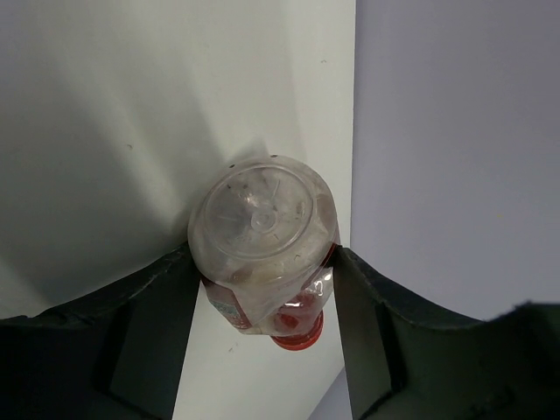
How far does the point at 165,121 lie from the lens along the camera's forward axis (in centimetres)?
11.0

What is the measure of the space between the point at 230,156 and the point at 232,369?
173mm

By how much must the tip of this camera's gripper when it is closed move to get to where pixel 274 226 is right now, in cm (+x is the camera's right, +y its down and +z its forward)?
(0.4, -1.2, -2.3)

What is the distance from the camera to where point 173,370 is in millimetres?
107

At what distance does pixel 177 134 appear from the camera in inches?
4.56

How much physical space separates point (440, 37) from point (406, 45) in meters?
0.02

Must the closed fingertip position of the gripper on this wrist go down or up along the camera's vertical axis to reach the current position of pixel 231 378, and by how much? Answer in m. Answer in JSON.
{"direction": "down", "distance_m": 0.106}

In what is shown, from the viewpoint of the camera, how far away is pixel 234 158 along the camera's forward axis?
144 millimetres

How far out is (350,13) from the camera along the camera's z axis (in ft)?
0.53

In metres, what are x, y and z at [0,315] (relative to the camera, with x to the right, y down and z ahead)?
(-0.080, 0.029, 0.097)

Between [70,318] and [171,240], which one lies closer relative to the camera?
[70,318]

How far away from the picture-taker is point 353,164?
252 millimetres

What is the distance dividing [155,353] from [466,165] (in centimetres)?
17.9

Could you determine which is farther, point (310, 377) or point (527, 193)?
point (310, 377)

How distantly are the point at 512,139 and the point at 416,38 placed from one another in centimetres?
6.6

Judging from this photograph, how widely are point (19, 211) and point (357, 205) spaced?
23.7 cm

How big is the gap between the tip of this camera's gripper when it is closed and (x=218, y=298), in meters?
0.03

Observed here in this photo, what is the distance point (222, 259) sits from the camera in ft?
0.41

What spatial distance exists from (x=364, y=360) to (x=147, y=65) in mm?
99

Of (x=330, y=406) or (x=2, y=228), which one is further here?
(x=330, y=406)

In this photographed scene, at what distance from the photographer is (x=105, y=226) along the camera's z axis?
0.11 metres

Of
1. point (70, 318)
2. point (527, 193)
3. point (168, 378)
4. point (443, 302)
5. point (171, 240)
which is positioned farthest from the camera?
point (443, 302)

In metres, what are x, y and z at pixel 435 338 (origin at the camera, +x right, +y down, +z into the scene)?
(0.022, 0.018, 0.048)

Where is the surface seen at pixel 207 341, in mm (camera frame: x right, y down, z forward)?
(-42, 75, 200)

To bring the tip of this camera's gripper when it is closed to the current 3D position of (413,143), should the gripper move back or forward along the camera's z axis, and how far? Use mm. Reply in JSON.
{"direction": "forward", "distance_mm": 54}

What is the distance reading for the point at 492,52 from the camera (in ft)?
0.47

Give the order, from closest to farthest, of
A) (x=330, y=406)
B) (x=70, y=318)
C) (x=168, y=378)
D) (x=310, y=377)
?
(x=70, y=318) → (x=168, y=378) → (x=310, y=377) → (x=330, y=406)
